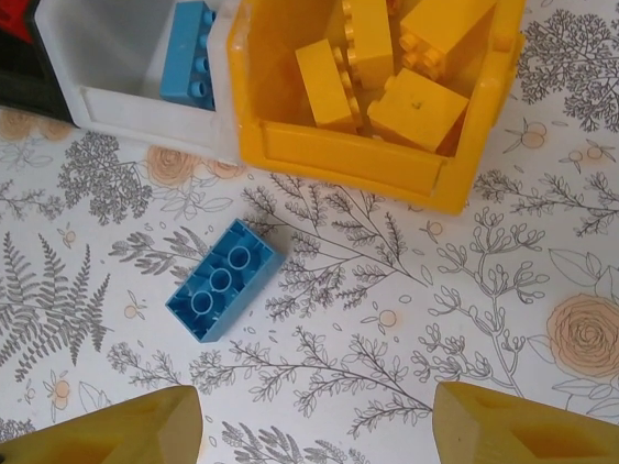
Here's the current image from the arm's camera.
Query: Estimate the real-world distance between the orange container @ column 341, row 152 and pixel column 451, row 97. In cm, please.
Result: ~6.0cm
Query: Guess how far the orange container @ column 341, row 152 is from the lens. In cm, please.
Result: ~21.2cm
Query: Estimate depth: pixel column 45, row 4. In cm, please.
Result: ~23.2cm
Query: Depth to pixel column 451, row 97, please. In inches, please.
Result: ~8.3in
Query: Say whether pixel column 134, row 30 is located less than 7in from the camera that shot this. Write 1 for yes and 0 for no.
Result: 0
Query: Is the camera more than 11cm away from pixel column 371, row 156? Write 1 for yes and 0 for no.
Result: 1
